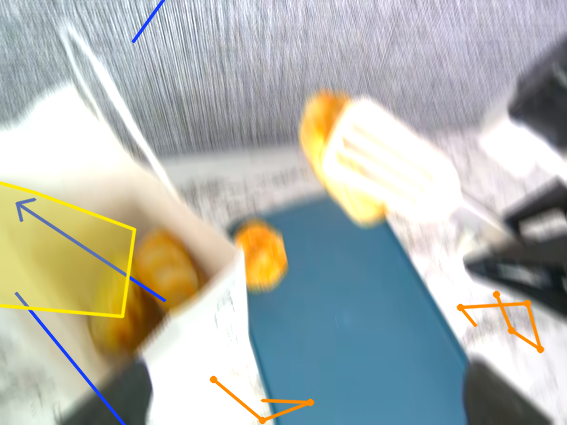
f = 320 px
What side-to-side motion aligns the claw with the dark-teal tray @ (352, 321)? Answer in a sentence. The left-right offset of the dark-teal tray @ (352, 321) with respect to the end effector is 2.9 in right.
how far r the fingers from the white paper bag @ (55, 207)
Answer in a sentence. The gap from the gripper tips to the white paper bag @ (55, 207) is around 12.8 in.
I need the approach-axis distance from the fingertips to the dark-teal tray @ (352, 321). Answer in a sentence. The forward offset of the dark-teal tray @ (352, 321) from the gripper's fingertips along the gripper's axis is 10.5 in.
